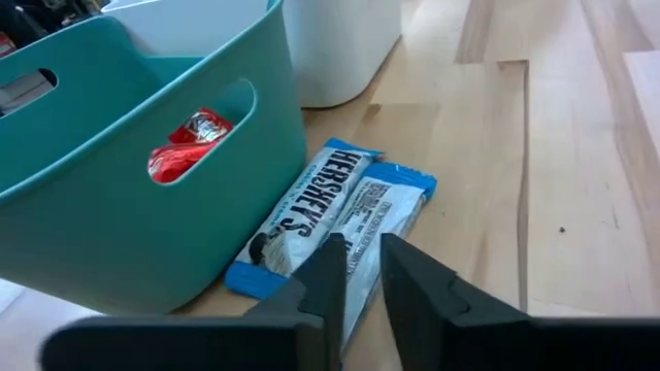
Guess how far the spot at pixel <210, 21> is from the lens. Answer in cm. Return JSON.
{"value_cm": 18.7}

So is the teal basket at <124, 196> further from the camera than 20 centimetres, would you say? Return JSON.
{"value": false}

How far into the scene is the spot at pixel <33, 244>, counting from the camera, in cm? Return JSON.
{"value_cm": 8.2}

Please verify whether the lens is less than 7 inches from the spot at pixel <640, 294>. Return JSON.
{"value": true}

